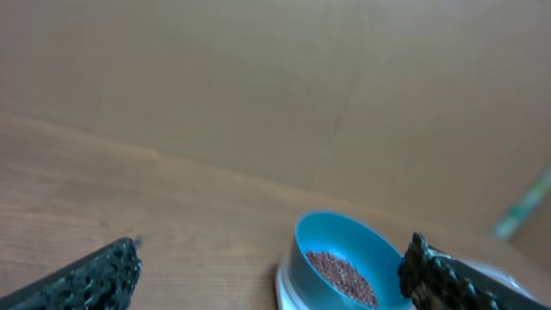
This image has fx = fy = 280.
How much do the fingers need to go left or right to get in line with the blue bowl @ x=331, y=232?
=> Should be 88 mm right.
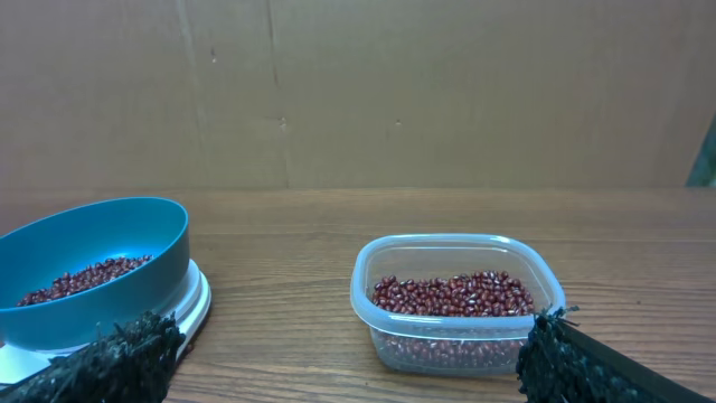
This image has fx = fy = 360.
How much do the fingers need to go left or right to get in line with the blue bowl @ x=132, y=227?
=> Should be 238 mm left.
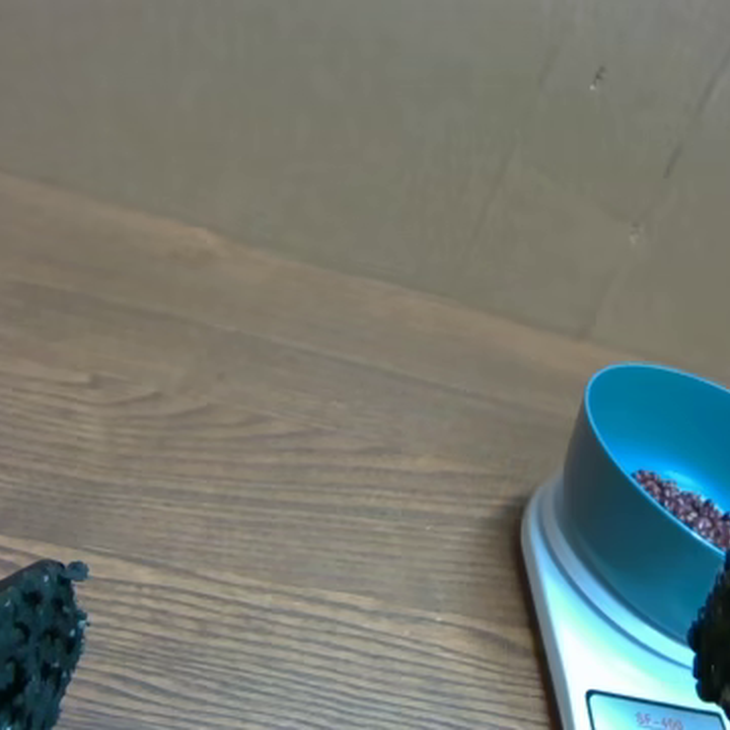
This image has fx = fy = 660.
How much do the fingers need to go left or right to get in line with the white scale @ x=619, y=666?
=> Should be 98 mm right.
